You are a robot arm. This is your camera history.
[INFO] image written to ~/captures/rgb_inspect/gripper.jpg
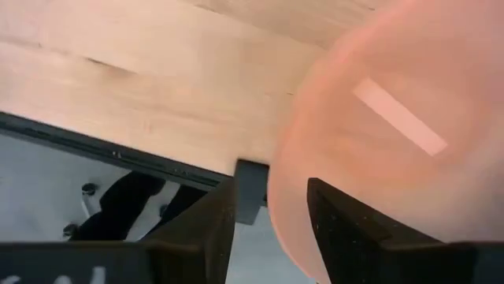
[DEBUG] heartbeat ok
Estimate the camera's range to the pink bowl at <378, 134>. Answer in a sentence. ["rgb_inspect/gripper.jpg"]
I'd say 0.164 m.

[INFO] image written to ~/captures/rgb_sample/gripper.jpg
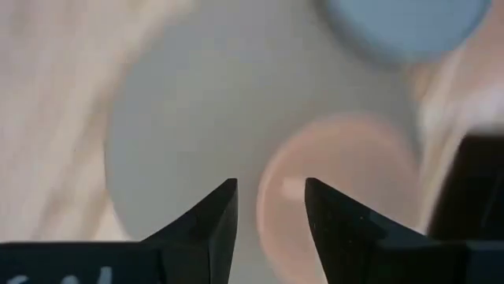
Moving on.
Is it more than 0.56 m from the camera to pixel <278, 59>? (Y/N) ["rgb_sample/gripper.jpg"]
N

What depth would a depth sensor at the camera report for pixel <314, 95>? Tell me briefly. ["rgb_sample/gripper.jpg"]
Roughly 0.304 m from the viewpoint.

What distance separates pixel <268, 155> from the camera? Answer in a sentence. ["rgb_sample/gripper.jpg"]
It's about 0.289 m away.

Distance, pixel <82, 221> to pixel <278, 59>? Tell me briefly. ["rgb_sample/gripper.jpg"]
0.263 m or so.

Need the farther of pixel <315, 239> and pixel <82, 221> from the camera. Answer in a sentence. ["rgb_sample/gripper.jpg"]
Pixel <82, 221> is more distant.

